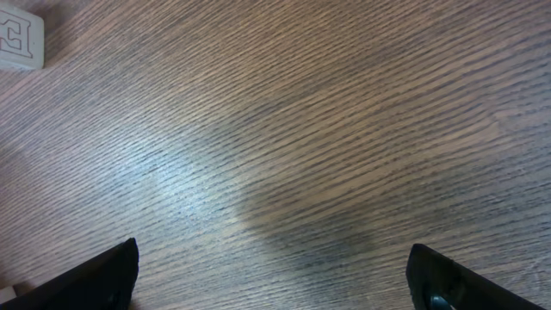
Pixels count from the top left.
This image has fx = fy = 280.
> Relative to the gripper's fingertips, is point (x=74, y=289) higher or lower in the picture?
lower
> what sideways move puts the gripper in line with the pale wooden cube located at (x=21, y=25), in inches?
5.6 in to the left
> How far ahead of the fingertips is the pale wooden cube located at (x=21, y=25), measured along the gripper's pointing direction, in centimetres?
9.9 cm
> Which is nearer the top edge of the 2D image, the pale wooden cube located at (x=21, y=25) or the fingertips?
the pale wooden cube located at (x=21, y=25)
